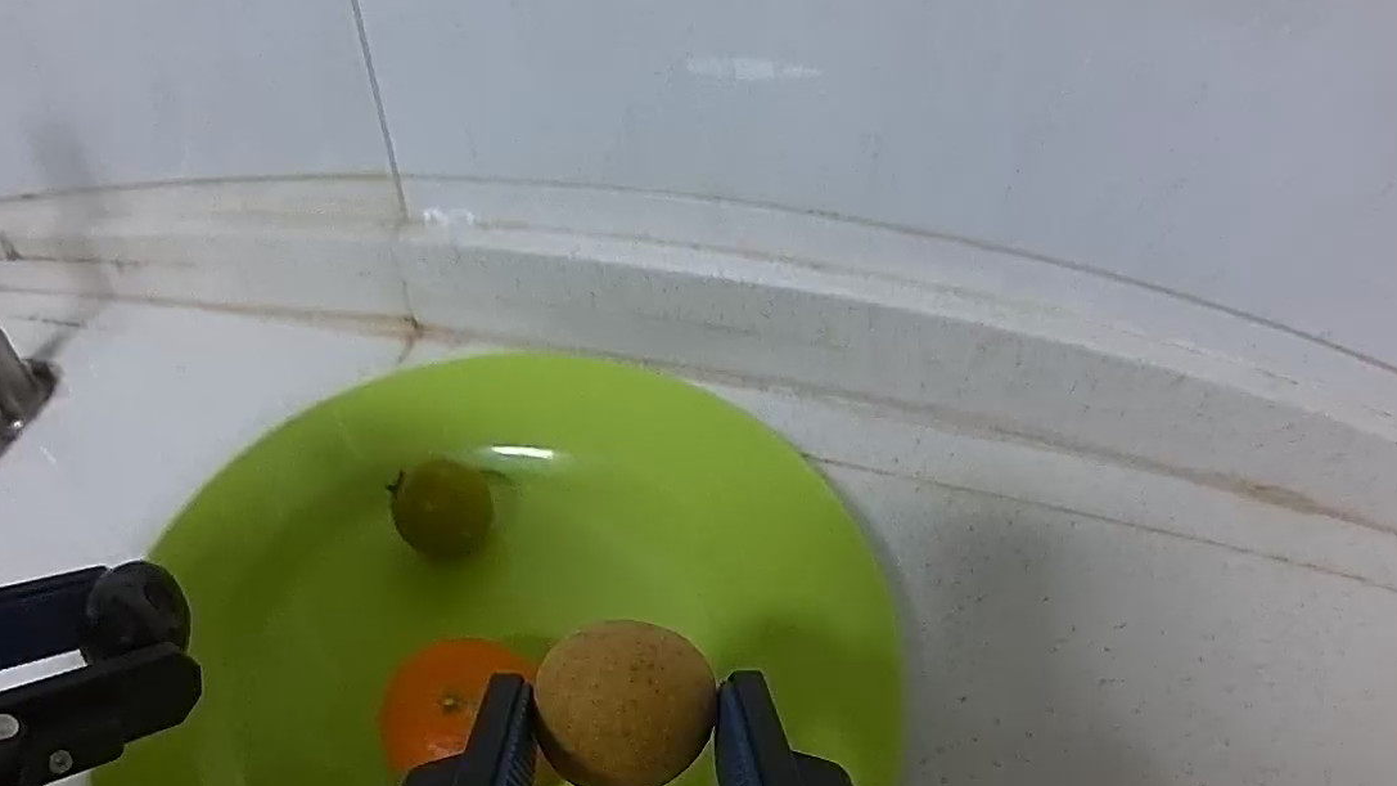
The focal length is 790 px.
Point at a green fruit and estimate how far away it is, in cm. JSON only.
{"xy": [437, 499], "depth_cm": 21.3}
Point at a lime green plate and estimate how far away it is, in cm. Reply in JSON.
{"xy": [645, 499], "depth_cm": 22.7}
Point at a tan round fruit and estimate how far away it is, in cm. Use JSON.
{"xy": [623, 697], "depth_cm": 10.4}
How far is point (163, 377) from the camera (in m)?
0.30
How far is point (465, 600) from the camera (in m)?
0.21
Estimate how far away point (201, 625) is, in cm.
20.4
